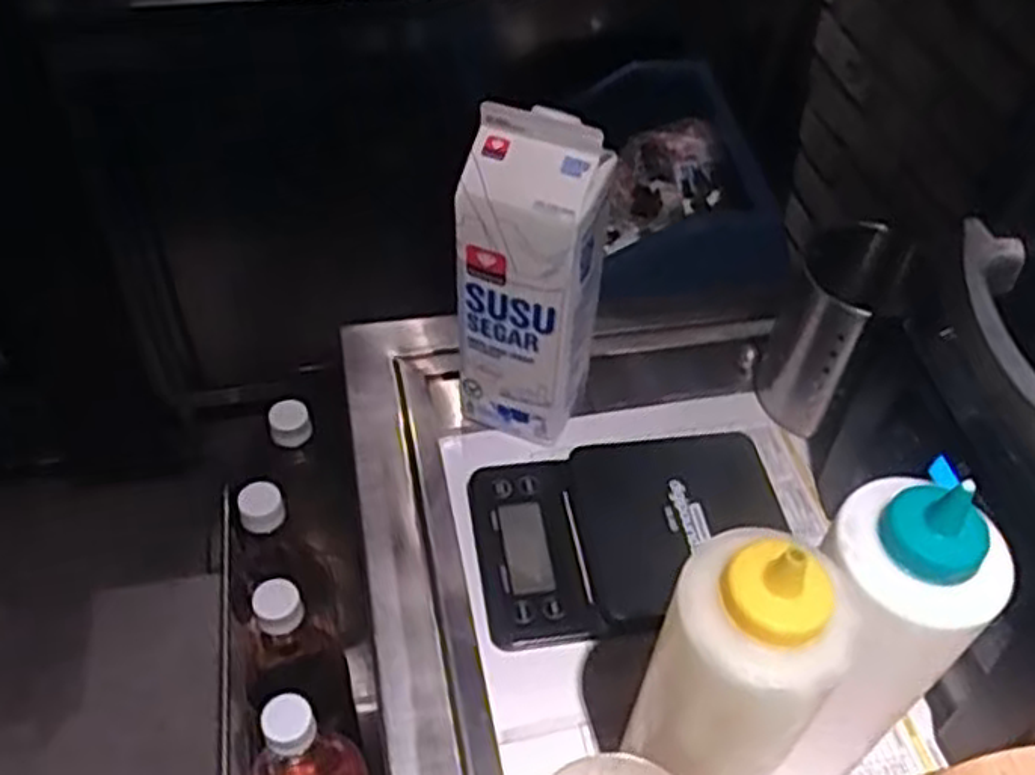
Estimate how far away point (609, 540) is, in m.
0.57
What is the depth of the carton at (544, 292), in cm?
58.8
